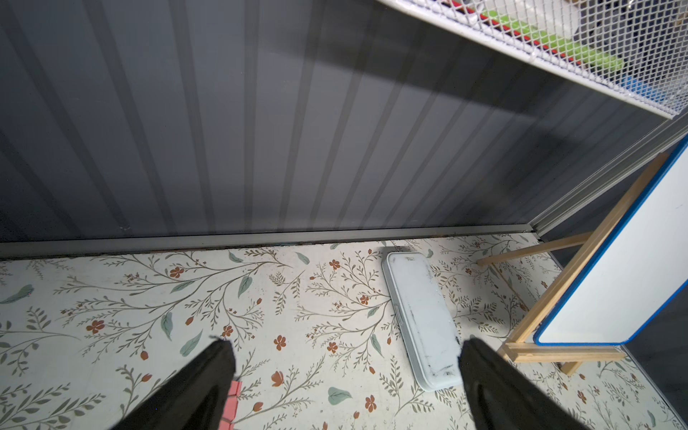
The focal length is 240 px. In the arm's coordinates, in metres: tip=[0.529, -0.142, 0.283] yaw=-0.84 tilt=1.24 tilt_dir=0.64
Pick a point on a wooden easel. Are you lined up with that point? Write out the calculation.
Wooden easel: pixel (517, 350)
Spot straight below the gripper: (284, 422)
Gap right in the image ~ 0.303 m
Gap up in the image ~ 0.075 m
Image right, in the arm's axes = (cos(yaw), sin(yaw)) = (cos(-0.84), sin(-0.84)) = (0.667, -0.745)
Image up, in the arm's axes = (-sin(yaw), cos(yaw)) = (0.745, 0.667)
Move = gap right * image right + gap up * image up = 0.303 * (0.667, -0.745) + 0.075 * (0.745, 0.667) = (0.258, -0.176) m
Target = tip + move = (0.529, -0.142) + (0.258, -0.176) = (0.787, -0.318) m
Distance to move = sqrt(0.258**2 + (-0.176)**2) = 0.312 m
Lined up (within 0.02 m)? 0.312 >= 0.02, so no
